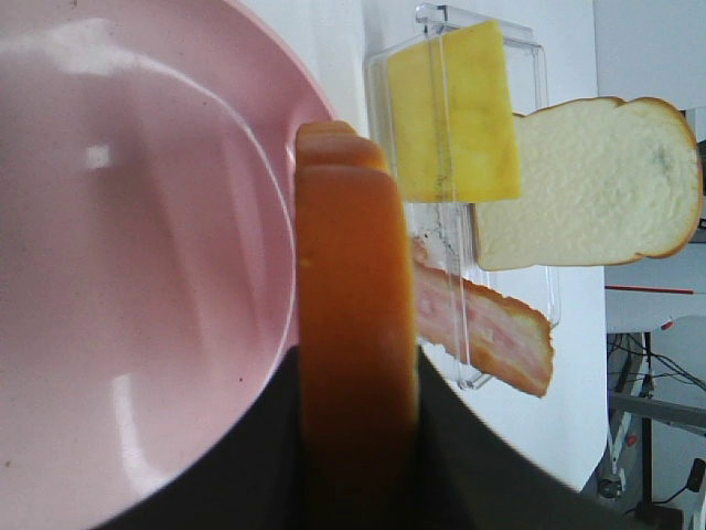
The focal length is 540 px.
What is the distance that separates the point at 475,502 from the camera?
0.208 feet

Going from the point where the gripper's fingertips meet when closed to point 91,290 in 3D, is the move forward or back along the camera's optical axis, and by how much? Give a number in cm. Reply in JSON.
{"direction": "forward", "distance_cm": 6.1}

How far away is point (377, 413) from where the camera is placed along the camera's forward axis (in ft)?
0.262

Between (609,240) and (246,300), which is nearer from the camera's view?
(246,300)

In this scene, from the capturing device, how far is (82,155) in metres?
0.179

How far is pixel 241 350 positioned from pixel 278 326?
20 millimetres

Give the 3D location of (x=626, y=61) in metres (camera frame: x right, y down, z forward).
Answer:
(0.293, -0.191, 0.586)

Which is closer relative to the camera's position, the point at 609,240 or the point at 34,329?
the point at 34,329

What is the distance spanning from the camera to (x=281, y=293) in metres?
0.241

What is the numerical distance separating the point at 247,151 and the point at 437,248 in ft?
0.371

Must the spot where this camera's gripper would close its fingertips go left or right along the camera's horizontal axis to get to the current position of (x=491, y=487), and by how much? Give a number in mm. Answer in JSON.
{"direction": "right", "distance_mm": 17}

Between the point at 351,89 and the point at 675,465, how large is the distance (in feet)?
12.935

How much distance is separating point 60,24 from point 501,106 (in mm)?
176

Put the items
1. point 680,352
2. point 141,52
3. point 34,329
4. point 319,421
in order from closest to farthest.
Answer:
point 319,421 → point 34,329 → point 141,52 → point 680,352

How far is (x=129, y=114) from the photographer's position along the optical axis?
191 mm

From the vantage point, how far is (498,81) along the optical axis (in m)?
0.246

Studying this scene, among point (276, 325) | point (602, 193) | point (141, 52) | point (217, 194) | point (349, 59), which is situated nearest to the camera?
point (141, 52)

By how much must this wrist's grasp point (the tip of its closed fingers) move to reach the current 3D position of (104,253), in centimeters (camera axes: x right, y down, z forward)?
(-8.3, -2.7, 6.4)

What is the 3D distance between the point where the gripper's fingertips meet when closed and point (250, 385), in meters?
0.121

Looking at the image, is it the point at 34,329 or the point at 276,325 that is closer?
the point at 34,329

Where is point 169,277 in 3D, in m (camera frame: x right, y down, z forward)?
(-0.068, 0.014, 0.203)

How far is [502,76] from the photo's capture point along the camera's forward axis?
24.4 cm

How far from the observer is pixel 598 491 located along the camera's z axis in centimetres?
318.4

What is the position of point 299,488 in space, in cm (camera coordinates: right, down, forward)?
(-0.8, 3.6, 8.0)

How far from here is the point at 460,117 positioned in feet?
0.857

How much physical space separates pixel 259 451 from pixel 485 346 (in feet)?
0.689
